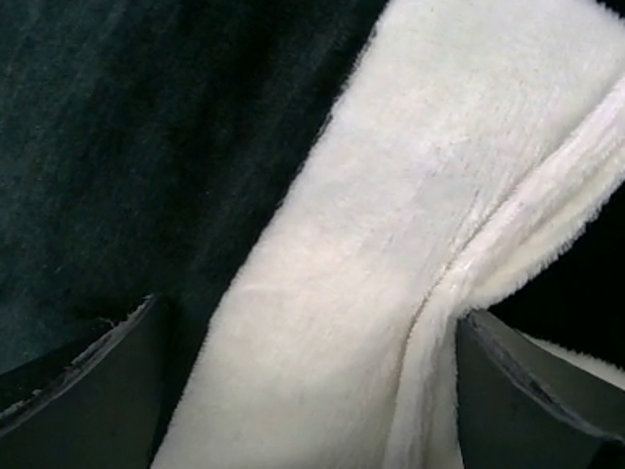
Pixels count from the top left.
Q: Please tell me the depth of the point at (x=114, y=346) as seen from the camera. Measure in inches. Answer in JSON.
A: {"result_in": 4.4}
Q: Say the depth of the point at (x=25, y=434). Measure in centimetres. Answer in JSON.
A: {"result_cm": 8.1}
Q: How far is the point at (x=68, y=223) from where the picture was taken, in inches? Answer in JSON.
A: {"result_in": 6.3}
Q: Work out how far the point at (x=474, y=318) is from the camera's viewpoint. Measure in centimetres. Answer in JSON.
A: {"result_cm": 12.6}
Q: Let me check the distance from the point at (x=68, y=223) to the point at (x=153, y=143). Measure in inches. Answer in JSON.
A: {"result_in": 1.1}
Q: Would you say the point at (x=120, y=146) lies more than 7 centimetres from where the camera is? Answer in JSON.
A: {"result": true}
